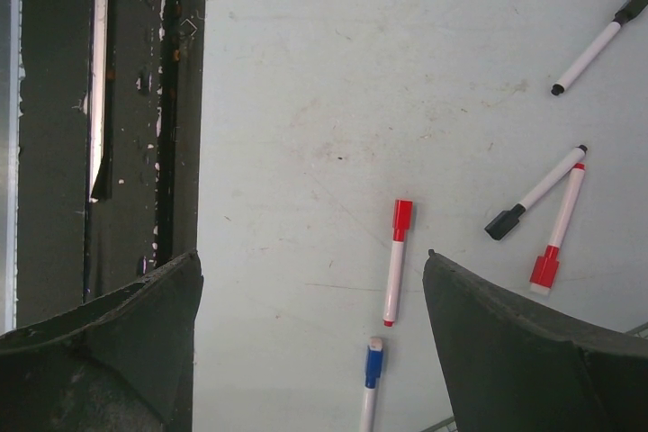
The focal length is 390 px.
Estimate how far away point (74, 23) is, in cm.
32.1
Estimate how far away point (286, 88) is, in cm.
32.4
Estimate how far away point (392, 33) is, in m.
0.321
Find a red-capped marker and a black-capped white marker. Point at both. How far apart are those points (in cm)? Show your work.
Red-capped marker: pixel (403, 206), depth: about 31.3 cm
Black-capped white marker: pixel (504, 222), depth: about 31.4 cm
Offset in the image plane: about 8.3 cm
Depth offset = 31.4 - 31.3 = 0.1 cm
Total distance = sqrt(offset in the image plane^2 + depth offset^2) = sqrt(8.3^2 + 0.1^2) = 8.3 cm
